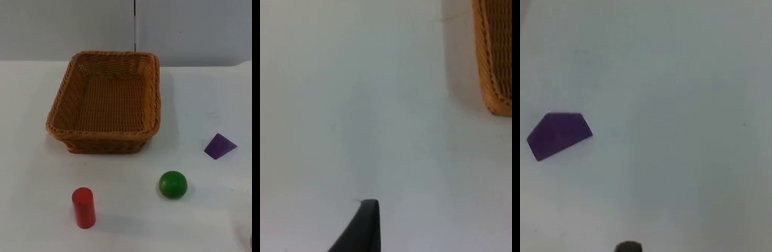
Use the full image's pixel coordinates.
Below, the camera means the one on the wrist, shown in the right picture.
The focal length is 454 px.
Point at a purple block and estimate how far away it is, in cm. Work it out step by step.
Pixel: (560, 136)
Opposite edges: (528, 144), (583, 118)
Span in the image = sqrt((583 - 528)^2 + (144 - 118)^2) = 61 px
Actual span: about 5.9 cm
Depth = focal length * actual span / span in the image = 454 * 5.9 / 61 = 43.9 cm
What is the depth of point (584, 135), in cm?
44.8
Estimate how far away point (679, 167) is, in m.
0.438
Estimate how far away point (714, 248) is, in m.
0.405
